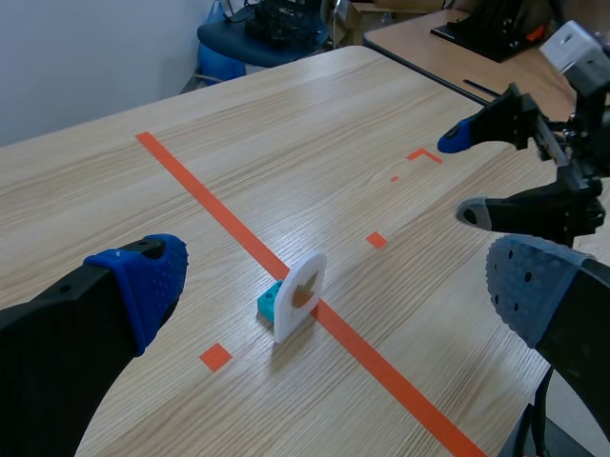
distance camera to the point at (162, 165) = 46.4cm
nearest to cam (the point at (114, 96)|the point at (351, 36)) = the point at (114, 96)
camera range to the point at (67, 99) = 110.0cm
range to the point at (195, 237) = 39.6cm
the point at (232, 222) range from camera = 41.6cm
Distance (the point at (351, 36), the point at (357, 400)) = 192.0cm
viewer distance to the point at (357, 400) = 30.4cm
